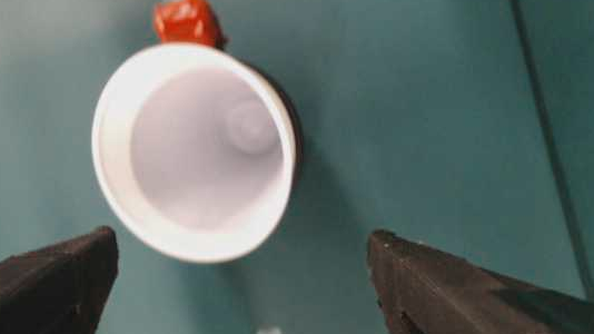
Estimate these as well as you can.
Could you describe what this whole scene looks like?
A white-rimmed, cup-like container with a pale interior sits on a dark teal surface, seen from above. A small shiny red-orange object is just behind it, and two dark gripper fingers reach in from the lower left and lower right. A thin dark line runs down the right side of the surface.
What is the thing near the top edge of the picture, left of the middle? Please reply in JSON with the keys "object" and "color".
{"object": "small shiny item, exact identity unclear", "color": "red-orange"}
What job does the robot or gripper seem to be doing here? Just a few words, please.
Possibly reaching for a cup
The paper cup @ (192, 150) less wide than 140 mm? Reply YES or NO.
YES
